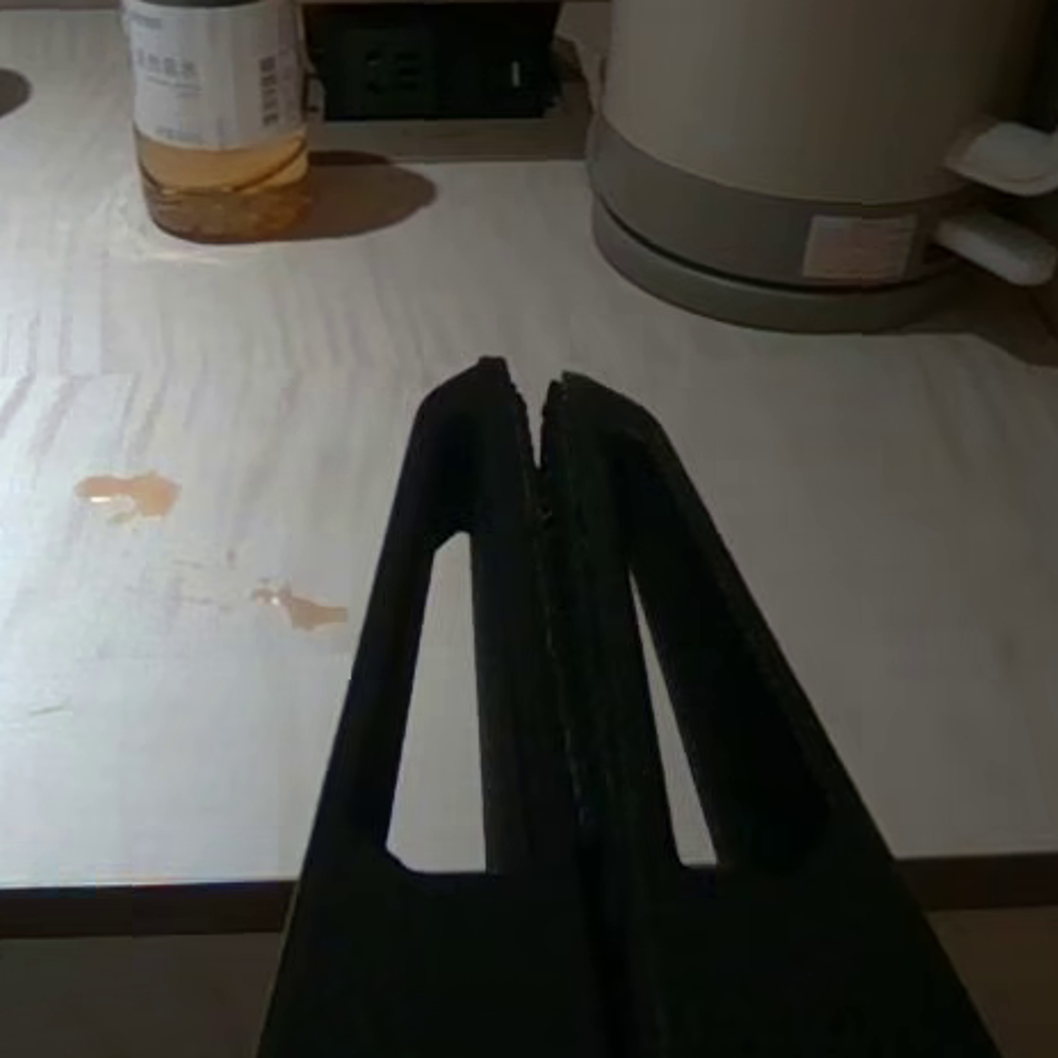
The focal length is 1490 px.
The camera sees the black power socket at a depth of 613 millimetres.
